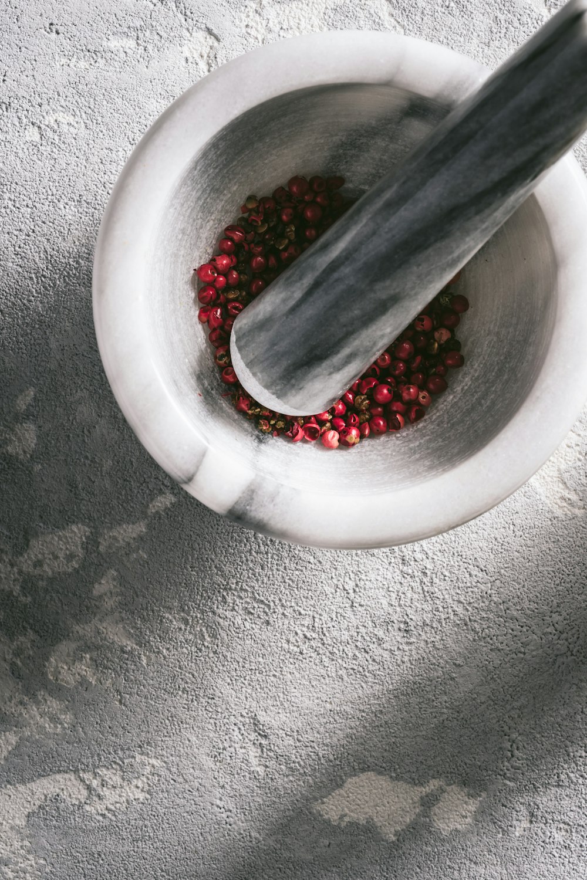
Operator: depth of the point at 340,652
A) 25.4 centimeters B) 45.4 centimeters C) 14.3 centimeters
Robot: A) 25.4 centimeters
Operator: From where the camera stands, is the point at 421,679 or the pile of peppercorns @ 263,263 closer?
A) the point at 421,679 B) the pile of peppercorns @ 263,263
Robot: B) the pile of peppercorns @ 263,263
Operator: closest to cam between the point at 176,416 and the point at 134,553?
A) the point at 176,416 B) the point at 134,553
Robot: A) the point at 176,416
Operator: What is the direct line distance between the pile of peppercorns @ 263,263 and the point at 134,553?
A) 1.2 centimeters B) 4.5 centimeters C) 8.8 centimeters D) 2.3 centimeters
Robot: C) 8.8 centimeters
